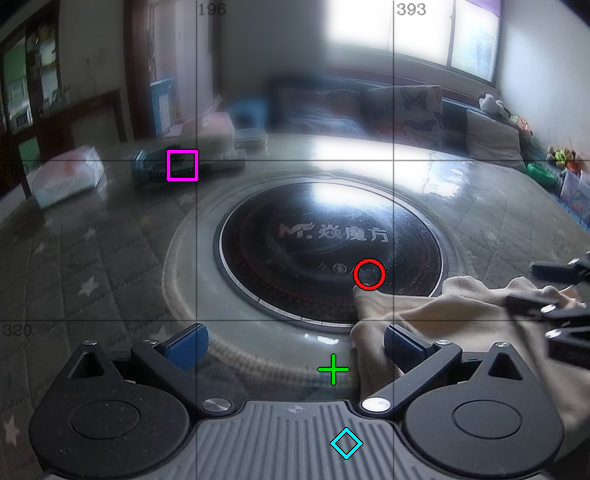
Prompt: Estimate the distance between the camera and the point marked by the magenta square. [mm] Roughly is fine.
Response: 361 mm

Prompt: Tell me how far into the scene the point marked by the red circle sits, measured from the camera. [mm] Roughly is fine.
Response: 232 mm

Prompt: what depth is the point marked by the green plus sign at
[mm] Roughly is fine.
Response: 163 mm

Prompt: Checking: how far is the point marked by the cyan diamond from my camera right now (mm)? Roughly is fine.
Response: 46 mm

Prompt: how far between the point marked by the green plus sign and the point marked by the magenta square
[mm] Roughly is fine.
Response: 346 mm

